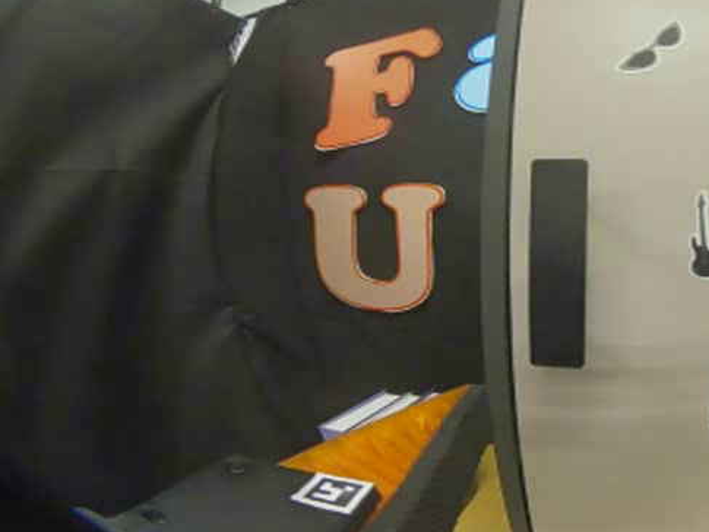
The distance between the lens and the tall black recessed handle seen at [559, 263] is 9.4 inches.
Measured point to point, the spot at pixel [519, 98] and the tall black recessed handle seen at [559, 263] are 4.8 inches apart.
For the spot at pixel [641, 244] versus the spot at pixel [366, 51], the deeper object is the spot at pixel [366, 51].
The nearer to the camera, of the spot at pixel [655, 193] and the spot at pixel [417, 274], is the spot at pixel [655, 193].
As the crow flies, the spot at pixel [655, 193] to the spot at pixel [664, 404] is 5.8 inches.
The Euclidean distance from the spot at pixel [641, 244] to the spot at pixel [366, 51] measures 33.3 inches.
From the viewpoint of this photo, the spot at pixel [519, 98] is 10.5 inches away.
